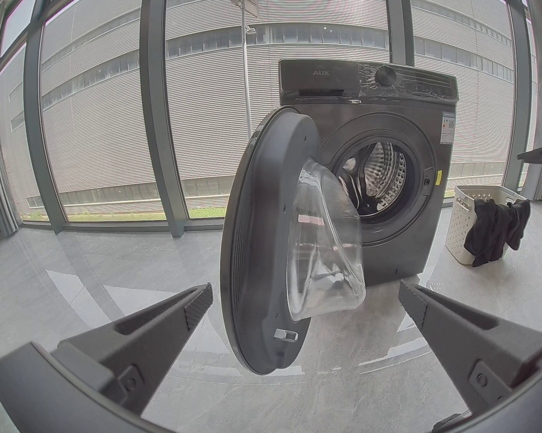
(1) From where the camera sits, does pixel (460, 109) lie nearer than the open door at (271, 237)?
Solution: no
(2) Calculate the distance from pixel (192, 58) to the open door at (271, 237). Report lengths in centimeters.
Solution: about 128.6 centimetres
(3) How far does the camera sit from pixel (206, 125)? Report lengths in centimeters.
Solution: about 111.7 centimetres
